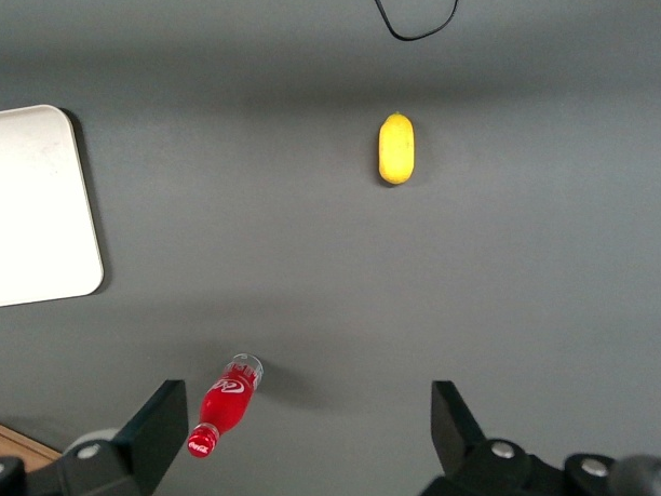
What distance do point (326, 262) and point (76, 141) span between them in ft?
1.209

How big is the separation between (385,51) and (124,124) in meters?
0.353

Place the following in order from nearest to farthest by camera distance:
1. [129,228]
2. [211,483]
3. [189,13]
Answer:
[189,13] < [129,228] < [211,483]

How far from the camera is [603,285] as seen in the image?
587 mm

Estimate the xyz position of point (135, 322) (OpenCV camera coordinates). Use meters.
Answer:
(-0.276, 0.105, 0.611)

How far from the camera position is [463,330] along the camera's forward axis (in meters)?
0.600

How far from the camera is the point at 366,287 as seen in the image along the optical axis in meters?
0.593

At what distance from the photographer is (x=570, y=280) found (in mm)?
586

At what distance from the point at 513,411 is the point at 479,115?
418 millimetres

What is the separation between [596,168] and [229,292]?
1.699 ft

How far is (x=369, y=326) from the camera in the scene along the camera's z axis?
1.975 ft

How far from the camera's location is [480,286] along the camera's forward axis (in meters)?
0.589

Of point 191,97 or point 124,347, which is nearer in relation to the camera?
point 191,97

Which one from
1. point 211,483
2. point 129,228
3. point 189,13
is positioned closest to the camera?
point 189,13

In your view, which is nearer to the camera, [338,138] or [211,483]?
[338,138]

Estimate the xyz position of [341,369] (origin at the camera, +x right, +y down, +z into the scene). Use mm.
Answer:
(16, 172, 612)

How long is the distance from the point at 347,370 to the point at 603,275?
1.224 feet

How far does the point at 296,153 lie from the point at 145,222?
227 millimetres

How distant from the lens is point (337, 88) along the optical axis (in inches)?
21.80

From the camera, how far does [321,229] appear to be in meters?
0.582

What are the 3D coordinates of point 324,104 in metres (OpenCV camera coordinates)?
(-0.008, -0.188, 0.557)

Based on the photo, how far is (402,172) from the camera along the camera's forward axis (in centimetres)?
51.3

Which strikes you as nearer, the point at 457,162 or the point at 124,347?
the point at 457,162
